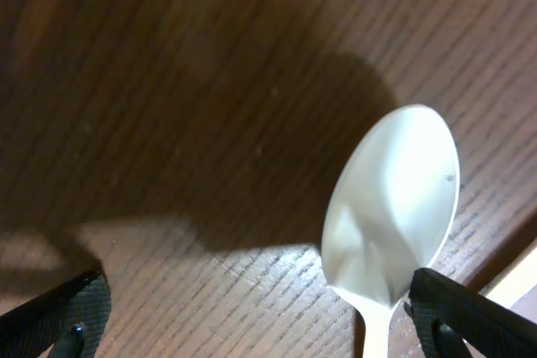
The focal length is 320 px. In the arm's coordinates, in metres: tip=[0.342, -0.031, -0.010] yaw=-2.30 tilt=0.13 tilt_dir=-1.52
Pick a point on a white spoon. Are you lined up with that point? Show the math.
White spoon: at (396, 193)
Going straight down, the gripper lands at: (250, 283)
Error right in the image ~ 0.037 m
Error up in the image ~ 0.034 m
Image right, in the arm's axes = (cos(yaw), sin(yaw)) = (cos(-2.30), sin(-2.30)) = (-0.666, -0.746)
Image up, in the arm's axes = (-sin(yaw), cos(yaw)) = (0.746, -0.666)
Move = error right * image right + error up * image up = 0.037 * (-0.666, -0.746) + 0.034 * (0.746, -0.666) = (0.001, -0.050) m
Goal = tip + move = (0.342, -0.031) + (0.001, -0.050) = (0.343, -0.081) m
Length of the move = sqrt(0.001**2 + (-0.050)**2) = 0.050 m
Lined up (within 0.02 m)? 0.050 >= 0.02, so no
